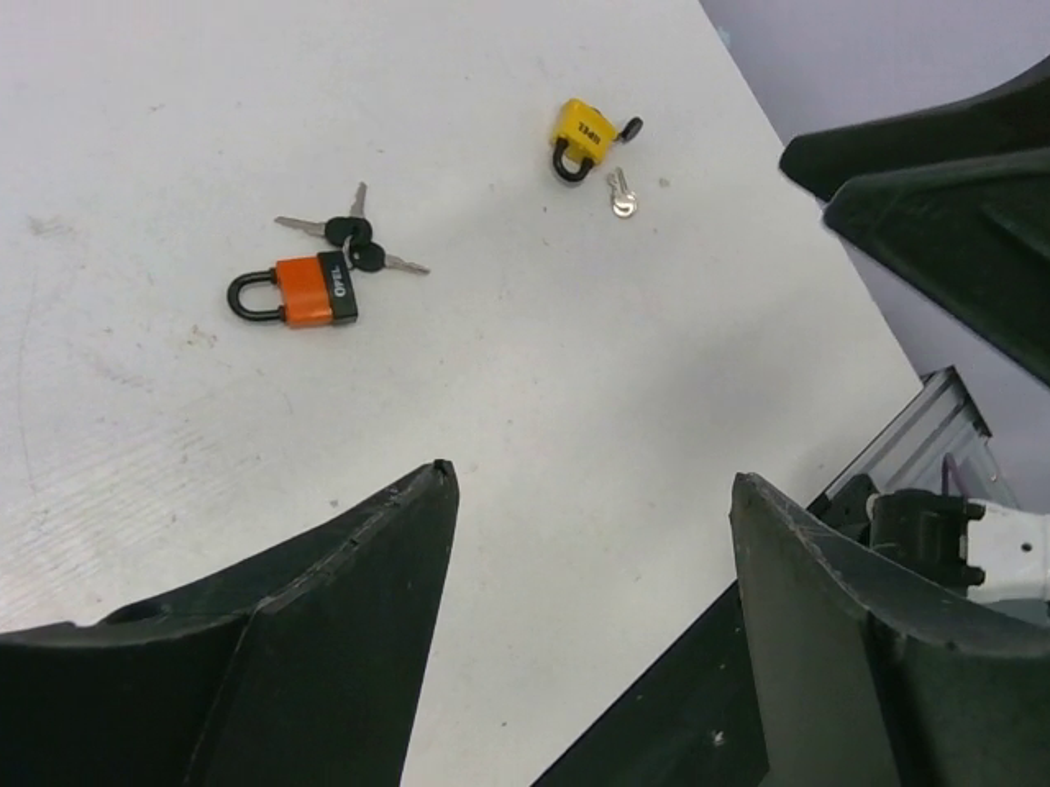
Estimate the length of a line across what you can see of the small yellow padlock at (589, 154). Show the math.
True span ≈ 5.4 cm
Edge pixels: (583, 178), (601, 115)
Span in pixels = sqrt((601 - 583)^2 + (178 - 115)^2) = 66 px
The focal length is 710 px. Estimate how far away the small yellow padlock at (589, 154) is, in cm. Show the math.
Depth = focal length * true span / span in pixels = 710 * 5.4 / 66 = 58.1 cm
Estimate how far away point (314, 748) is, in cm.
8.4
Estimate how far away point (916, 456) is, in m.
0.73
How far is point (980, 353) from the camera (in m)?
0.76
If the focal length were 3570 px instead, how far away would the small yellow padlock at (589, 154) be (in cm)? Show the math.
Depth = focal length * true span / span in pixels = 3570 * 5.4 / 66 = 292.1 cm
